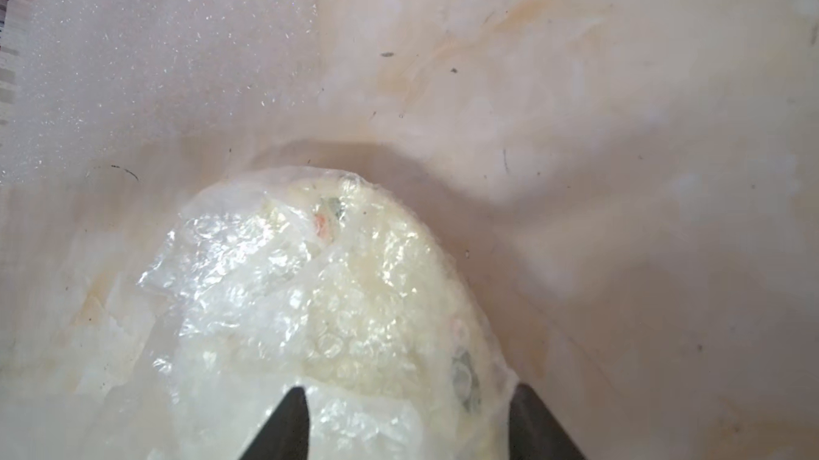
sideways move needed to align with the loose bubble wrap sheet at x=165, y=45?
Estimate: 16.7 cm to the left.
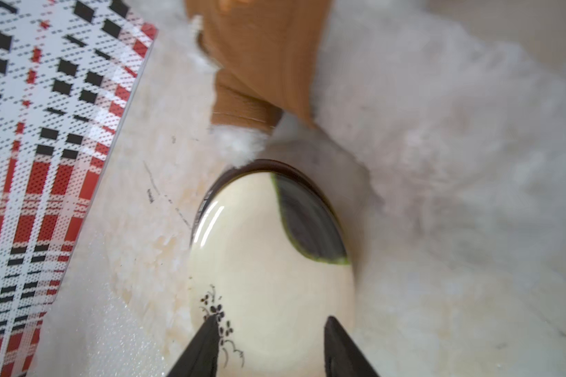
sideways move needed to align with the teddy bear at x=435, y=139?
Estimate: 5.8 cm to the right.
